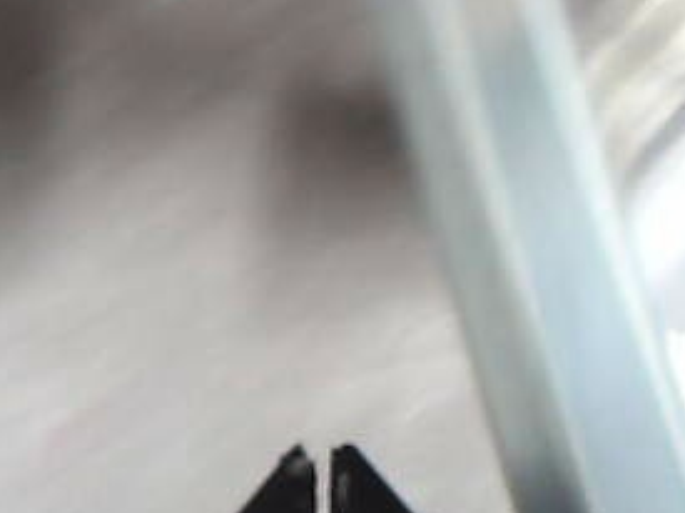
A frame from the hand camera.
<question>In three-dimensional space, how far apart are point (252, 327) and point (153, 404)? Measure in cm. Number only.</question>
<answer>2.8</answer>
<question>Quick one: depth of point (382, 442)? Measure in cm. Number only.</question>
<answer>26.2</answer>
<question>What is the distance between point (414, 384) and point (382, 442), measured point to point? Measure in cm. Number only.</question>
<answer>1.7</answer>
<question>In this image, which is closer: point (153, 404) or point (432, 506)?</question>
<answer>point (153, 404)</answer>
